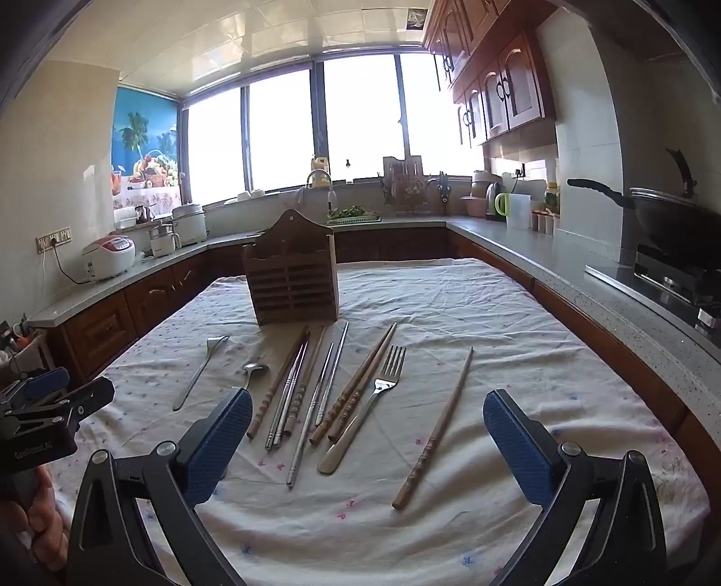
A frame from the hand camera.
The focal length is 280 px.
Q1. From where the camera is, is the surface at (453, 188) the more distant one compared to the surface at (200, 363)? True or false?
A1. True.

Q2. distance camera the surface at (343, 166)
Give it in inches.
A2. 76.5

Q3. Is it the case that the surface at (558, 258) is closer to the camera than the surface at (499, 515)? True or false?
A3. False.

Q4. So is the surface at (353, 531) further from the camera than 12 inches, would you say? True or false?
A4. False.

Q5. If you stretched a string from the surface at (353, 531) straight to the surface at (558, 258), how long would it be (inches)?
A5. 26.6

